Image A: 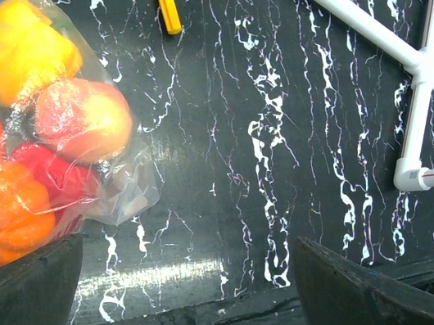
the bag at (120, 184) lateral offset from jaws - left by 5.9cm
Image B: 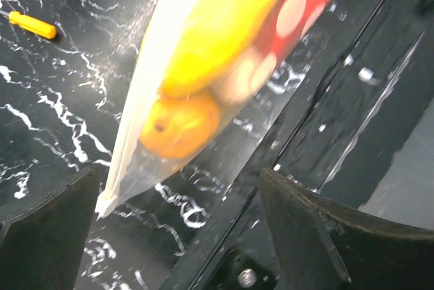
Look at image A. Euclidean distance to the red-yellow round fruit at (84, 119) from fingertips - 16.8cm
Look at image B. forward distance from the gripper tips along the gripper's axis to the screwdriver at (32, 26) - 26.9cm
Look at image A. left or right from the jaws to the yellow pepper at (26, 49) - left
